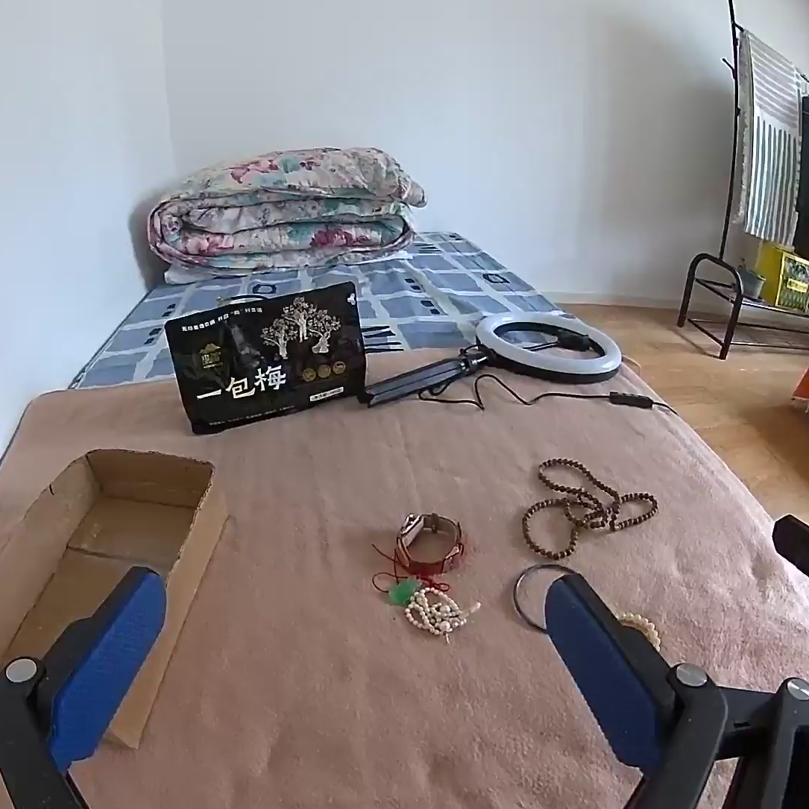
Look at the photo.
Prompt: In camera terms, the target is the cardboard box seen at (115,509): what left/right, up/down and forward/back move should the black snack bag seen at (247,361) make to get there?
A. 12 centimeters to the right, 17 centimeters up and 10 centimeters back B. 12 centimeters to the left, 17 centimeters up and 10 centimeters back C. 12 centimeters to the right, 17 centimeters down and 10 centimeters back D. 12 centimeters to the left, 17 centimeters down and 10 centimeters back
Response: D.

Prompt: The clothes rack seen at (728,291) is the goal; which way does the black snack bag seen at (247,361) move relative to the camera: farther or closer?
A. closer B. farther
Response: B.

Prompt: If the clothes rack seen at (728,291) were picked up and set down at the cardboard box seen at (115,509), which way would it have moved across the image: left or right?
A. right B. left
Response: B.

Prompt: Is the cardboard box seen at (115,509) located up or down from the clothes rack seen at (728,291), as seen in the picture?
A. down B. up
Response: A.

